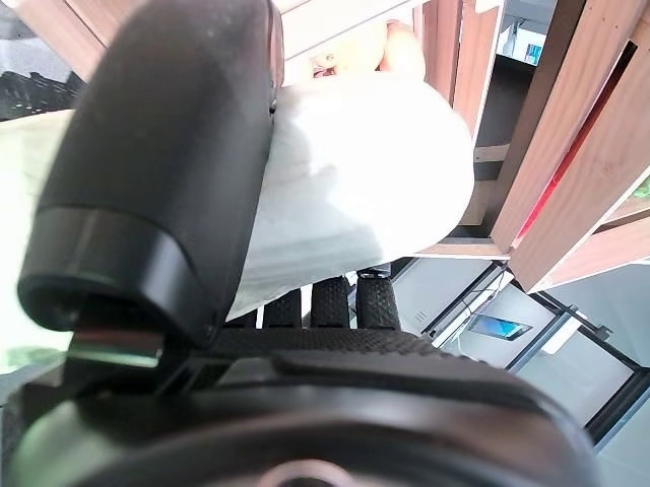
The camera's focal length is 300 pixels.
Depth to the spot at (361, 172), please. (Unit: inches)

Estimated at 3 inches.

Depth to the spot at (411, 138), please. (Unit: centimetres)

9 centimetres from the camera.

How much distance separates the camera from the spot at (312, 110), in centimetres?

Maybe 8 centimetres.

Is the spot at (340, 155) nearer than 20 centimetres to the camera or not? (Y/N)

Y

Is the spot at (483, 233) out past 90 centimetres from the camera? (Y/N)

N

